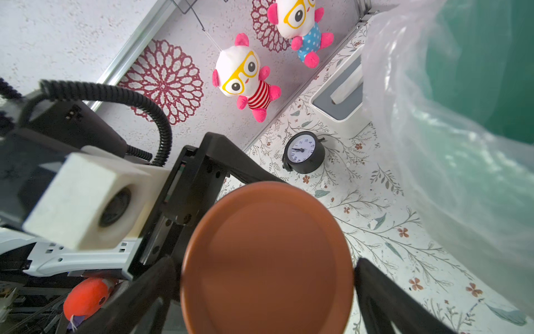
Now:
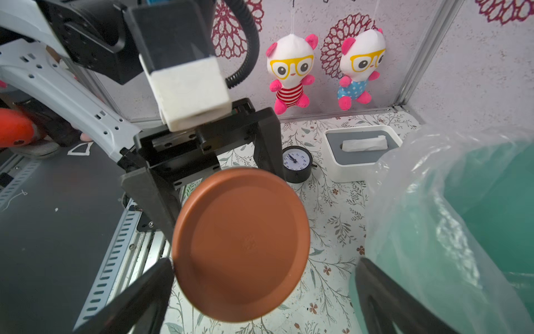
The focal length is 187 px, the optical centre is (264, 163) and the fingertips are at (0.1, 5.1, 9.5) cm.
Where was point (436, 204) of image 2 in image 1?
[414, 115]
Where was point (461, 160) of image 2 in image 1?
[434, 28]
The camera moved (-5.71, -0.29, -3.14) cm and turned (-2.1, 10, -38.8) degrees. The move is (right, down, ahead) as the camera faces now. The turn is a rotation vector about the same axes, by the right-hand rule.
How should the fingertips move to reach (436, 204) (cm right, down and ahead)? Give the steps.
Same point in image 1: (414, 115)
Lens distortion: small
Without the rotation = (414, 115) rotated by (2.1, -10, 38.8) degrees = (368, 197)
Shift in x = 368 - 436 = -68 px
Pixels from centre = 368 - 264 = 104 px
Depth = (focal length · move right - pixels from centre · move ahead) / shift = (187 · (-5.71) - 104 · (-3.14)) / (-68) = (-1067.77 - (-326.56)) / (-68) = -741.21 / (-68) = 10.9 cm
Right of the camera ≈ 10.1 cm
Down from the camera ≈ 2.2 cm
From the fingertips = (right, down, depth) - fingertips = (10.1, 2.2, 10.9) - (0.1, 5.1, 9.5) = (10.0, -2.9, 1.4) cm
Would the fingertips close on that exact spot? no
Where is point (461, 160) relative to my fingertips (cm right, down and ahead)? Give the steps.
Same point in image 1: (434, 28)
Lens distortion: small, but non-square pixels can throw off triangulation
Estimated depth ≈ 16.2 cm
Right of the camera = (x - centre x) · depth / focal length = (461 - 264) · 16.2 / 187 = 17.1 cm
Down from the camera = (y - centre y) · depth / focal length = (160 - 163) · 16.2 / 187 = -0.3 cm
From the fingertips = (right, down, depth) - fingertips = (17.1, -0.3, 16.2) - (0.1, 5.1, 9.5) = (17.0, -5.4, 6.7) cm
Would the fingertips close on that exact spot? no
